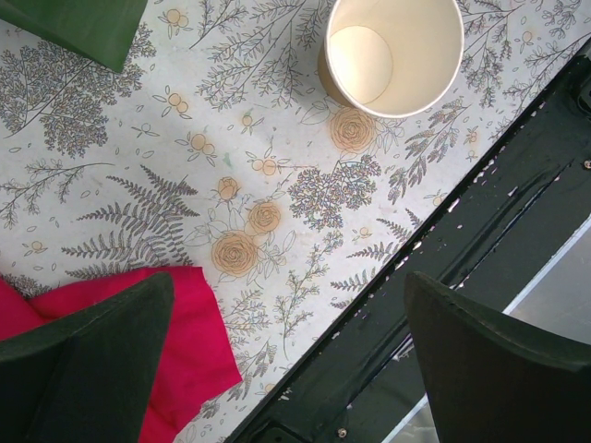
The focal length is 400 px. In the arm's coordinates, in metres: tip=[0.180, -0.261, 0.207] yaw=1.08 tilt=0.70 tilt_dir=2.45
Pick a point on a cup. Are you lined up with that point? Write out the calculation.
Cup: pixel (391, 53)
Going straight down, the gripper lands at: (256, 204)
Error right in the picture ≈ 0.110 m
Error up in the picture ≈ 0.123 m
Picture right, in the arm's axes = (cos(yaw), sin(yaw)) = (cos(1.08), sin(1.08)) = (0.471, 0.882)
Picture up, in the arm's axes = (-sin(yaw), cos(yaw)) = (-0.882, 0.471)
Move = error right × picture right + error up × picture up = 0.110 × (0.471, 0.882) + 0.123 × (-0.882, 0.471) = (-0.057, 0.155) m
Goal = tip + move = (0.180, -0.261) + (-0.057, 0.155) = (0.123, -0.106) m
Length of the move = √((-0.057)² + 0.155²) = 0.165 m
Lined up (within 0.02 m)? 0.165 ≥ 0.02, so no
